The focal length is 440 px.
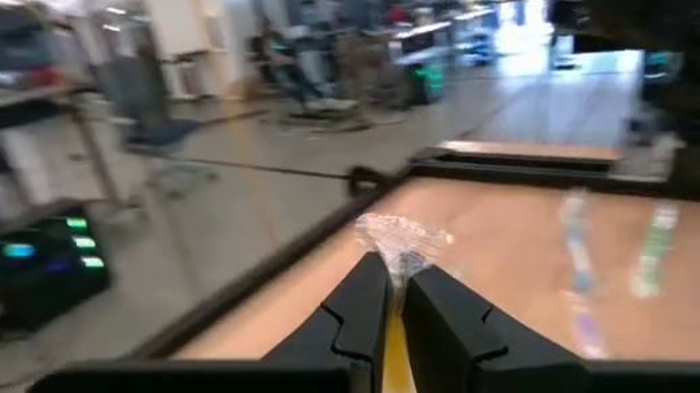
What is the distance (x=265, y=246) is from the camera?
236.7cm

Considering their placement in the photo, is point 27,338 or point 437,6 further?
point 437,6

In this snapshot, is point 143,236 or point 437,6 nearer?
point 143,236

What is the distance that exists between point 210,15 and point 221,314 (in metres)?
5.12

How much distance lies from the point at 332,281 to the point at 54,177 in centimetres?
294.0

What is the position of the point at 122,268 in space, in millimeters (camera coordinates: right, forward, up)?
(-1255, 2396, -401)

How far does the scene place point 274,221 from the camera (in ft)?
8.70

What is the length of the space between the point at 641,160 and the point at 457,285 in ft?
1.93

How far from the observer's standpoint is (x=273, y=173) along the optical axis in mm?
3517

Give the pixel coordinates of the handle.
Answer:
(388,338)

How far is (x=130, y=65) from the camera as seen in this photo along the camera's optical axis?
3.19 metres

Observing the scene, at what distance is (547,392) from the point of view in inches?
1.60

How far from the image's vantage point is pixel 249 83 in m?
5.05

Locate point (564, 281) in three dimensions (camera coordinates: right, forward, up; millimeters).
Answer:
(195, 394, -77)

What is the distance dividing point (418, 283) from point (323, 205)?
2668 mm

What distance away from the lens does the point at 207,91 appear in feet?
16.40

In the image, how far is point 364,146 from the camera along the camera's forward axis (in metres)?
3.80

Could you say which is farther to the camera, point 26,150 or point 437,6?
point 437,6
